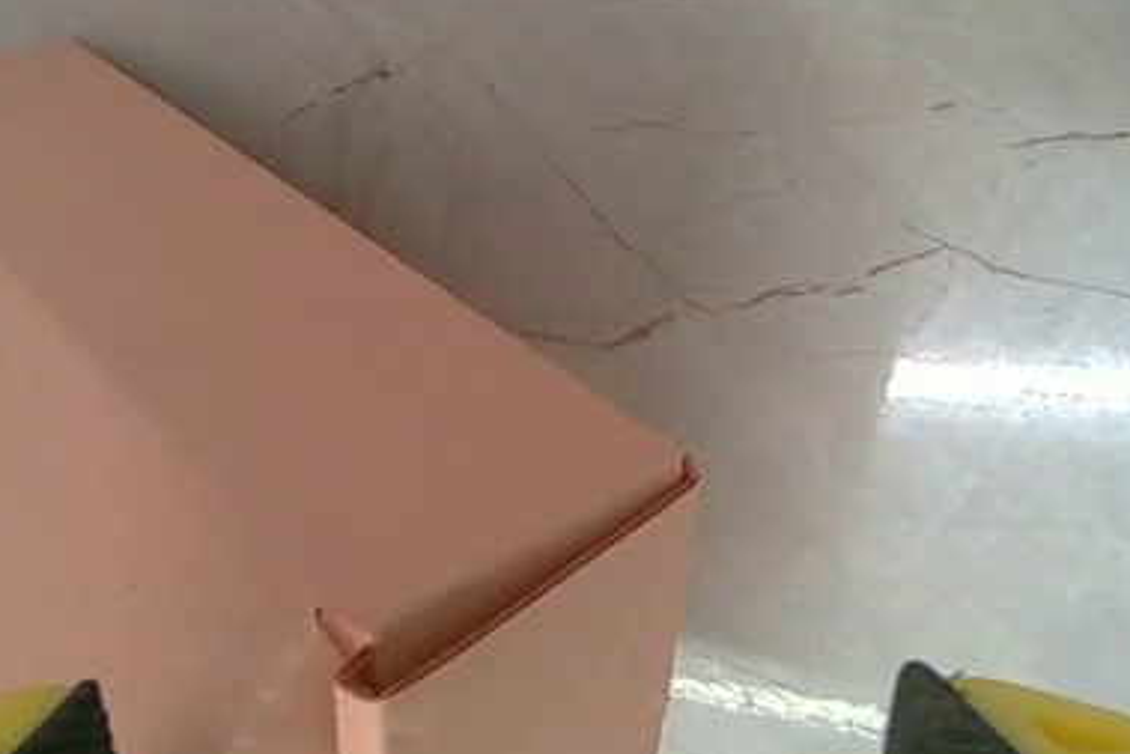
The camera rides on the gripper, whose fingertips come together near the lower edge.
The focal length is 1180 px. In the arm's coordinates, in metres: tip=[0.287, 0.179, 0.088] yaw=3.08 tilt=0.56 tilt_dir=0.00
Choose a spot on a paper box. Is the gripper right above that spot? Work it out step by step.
Paper box: pixel (49, 400)
Spot straight below the gripper: (625, 580)
Gap right in the image ~ -0.062 m
Gap up in the image ~ 0.007 m
Image right, in the arm's axes = (cos(yaw), sin(yaw)) = (cos(3.08), sin(3.08)) = (-0.998, 0.062)
Image up, in the arm's axes = (-sin(yaw), cos(yaw)) = (-0.062, -0.998)
Move = gap right * image right + gap up * image up = -0.062 * (-0.998, 0.062) + 0.007 * (-0.062, -0.998) = (0.061, -0.011) m
New position = tip + move = (0.287, 0.179) + (0.061, -0.011) = (0.348, 0.168) m
Distance to move = sqrt(0.061**2 + (-0.011)**2) = 0.062 m
Lined up (within 0.02 m)? 0.062 >= 0.02, so no
